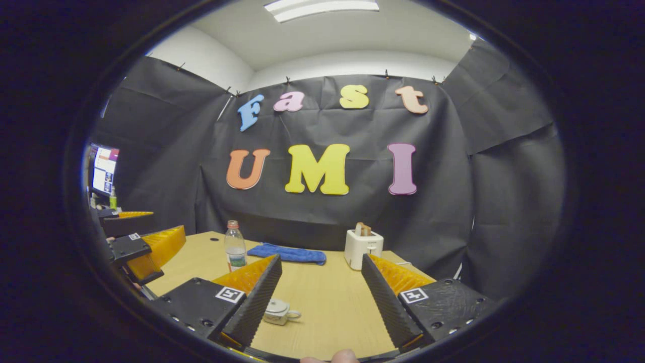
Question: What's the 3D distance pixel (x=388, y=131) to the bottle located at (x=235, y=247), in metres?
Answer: 0.929 metres

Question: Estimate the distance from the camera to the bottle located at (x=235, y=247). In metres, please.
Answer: 0.343 metres

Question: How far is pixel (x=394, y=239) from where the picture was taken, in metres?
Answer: 0.741 metres

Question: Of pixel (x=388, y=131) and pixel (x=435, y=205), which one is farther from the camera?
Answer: Pixel (x=388, y=131)

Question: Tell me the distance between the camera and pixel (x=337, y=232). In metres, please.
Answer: 0.782 metres

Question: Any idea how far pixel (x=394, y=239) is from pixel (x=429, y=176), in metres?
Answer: 0.417 metres

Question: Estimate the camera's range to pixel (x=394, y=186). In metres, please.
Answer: 0.736 metres

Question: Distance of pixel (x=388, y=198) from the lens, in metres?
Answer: 0.751 metres

